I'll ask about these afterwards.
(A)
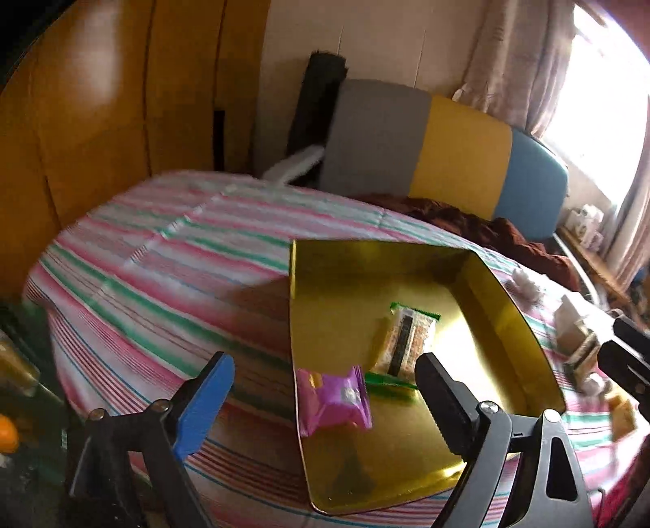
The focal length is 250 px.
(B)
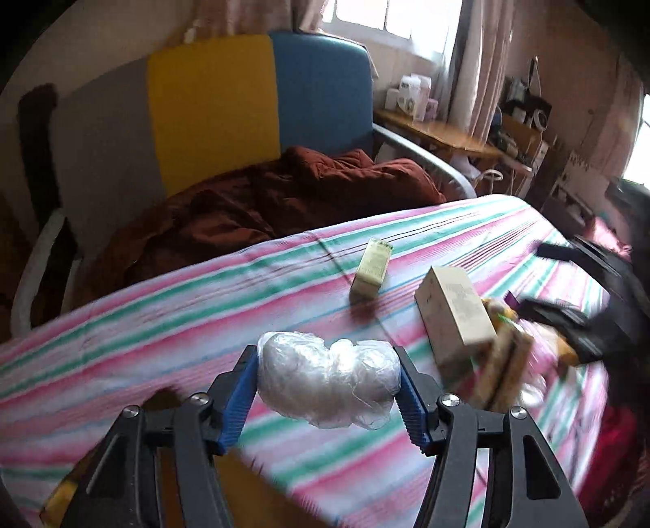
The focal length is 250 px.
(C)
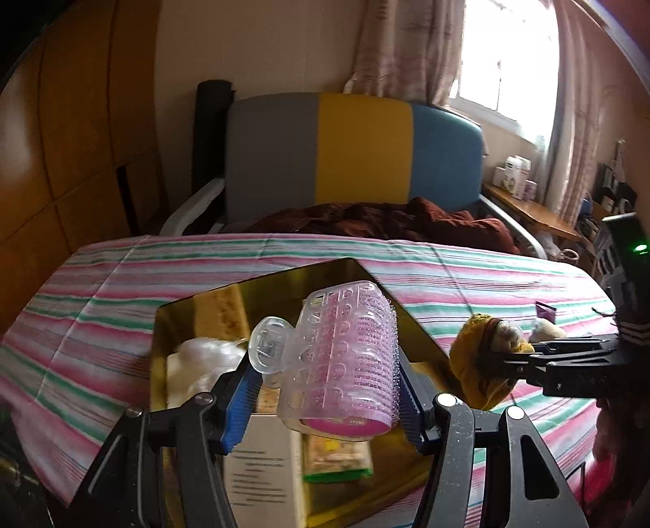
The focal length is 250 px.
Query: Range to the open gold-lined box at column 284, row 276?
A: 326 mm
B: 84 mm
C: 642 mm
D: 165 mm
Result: A
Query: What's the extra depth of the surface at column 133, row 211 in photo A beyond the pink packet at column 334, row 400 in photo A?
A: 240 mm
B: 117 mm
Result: A
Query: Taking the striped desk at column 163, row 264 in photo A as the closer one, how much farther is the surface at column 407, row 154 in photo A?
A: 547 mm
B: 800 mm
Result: A
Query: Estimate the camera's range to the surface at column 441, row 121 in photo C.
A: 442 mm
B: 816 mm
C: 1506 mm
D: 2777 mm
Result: B
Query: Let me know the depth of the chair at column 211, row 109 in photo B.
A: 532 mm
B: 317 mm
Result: A
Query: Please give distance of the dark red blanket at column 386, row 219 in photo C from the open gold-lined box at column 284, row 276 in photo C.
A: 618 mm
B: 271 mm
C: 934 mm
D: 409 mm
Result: A
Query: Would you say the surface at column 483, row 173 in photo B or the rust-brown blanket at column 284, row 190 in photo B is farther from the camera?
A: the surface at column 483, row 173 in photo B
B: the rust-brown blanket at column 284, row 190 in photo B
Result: A
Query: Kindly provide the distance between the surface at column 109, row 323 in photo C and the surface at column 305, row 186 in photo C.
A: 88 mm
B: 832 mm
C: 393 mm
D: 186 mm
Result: B
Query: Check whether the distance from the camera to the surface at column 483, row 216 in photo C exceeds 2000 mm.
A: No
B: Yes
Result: A
